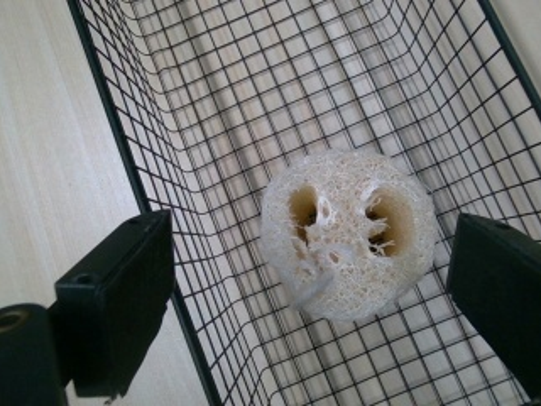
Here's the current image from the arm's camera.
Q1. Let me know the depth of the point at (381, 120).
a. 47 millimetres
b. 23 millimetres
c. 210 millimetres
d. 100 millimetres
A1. c

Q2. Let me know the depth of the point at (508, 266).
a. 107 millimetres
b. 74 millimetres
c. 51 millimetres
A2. b

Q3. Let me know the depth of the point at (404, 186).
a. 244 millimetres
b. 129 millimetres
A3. b

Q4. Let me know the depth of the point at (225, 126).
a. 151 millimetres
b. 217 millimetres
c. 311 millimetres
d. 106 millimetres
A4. b

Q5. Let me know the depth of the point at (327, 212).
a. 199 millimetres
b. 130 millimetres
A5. b

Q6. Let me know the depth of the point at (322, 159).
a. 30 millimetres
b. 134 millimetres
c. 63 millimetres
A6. b

